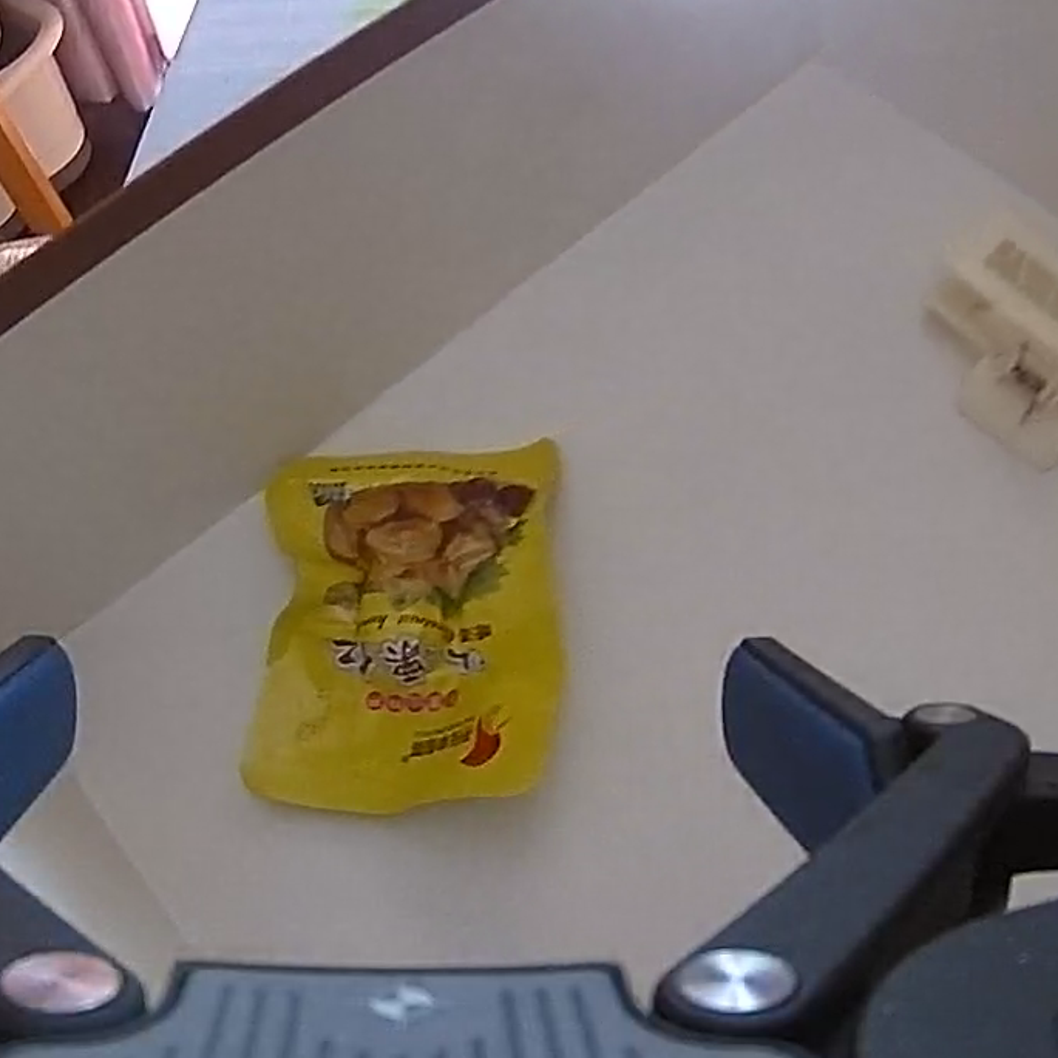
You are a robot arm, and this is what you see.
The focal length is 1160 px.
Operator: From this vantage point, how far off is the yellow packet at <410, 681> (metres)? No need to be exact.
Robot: Depth: 0.27 metres.
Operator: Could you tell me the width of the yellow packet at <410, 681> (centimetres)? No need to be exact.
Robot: Approximately 7 centimetres.
